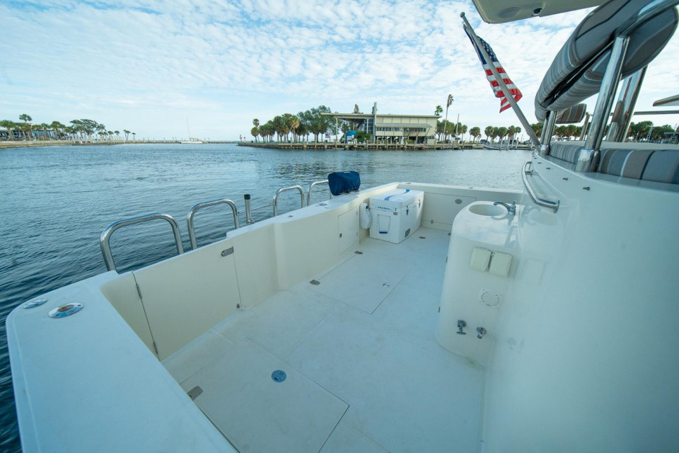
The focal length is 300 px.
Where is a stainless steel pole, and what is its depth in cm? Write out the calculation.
Position in the image: (502, 83)
Opposite edges: (461, 13), (537, 146)
Apparent size = √((537 − 461)² + (146 − 13)²) = 153 px
Real size ≈ 116.1 cm
Depth = focal length × real size / apparent size = 300 × 116.1 / 153 = 227.6 cm
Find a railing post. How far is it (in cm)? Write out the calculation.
Position in the image: (603, 107)
Opposite edges: (583, 170), (623, 36)
Apparent size = √((623 − 583)² + (170 − 36)²) = 140 px
Real size ≈ 51.7 cm
Depth = focal length × real size / apparent size = 300 × 51.7 / 140 = 110.8 cm
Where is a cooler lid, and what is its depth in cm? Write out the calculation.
Position in the image: (395, 198)
Opposite edges: (370, 202), (421, 192)
Apparent size = √((421 − 370)² + (202 − 192)²) = 52 px
Real size ≈ 62.5 cm
Depth = focal length × real size / apparent size = 300 × 62.5 / 52 = 360.6 cm
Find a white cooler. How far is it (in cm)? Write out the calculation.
Position in the image: (395, 214)
Opposite edges: (370, 236), (423, 192)
Apparent size = √((423 − 370)² + (236 − 192)²) = 69 px
Real size ≈ 83.7 cm
Depth = focal length × real size / apparent size = 300 × 83.7 / 69 = 363.9 cm
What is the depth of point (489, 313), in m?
1.86
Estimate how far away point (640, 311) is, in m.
0.88
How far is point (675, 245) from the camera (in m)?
0.84
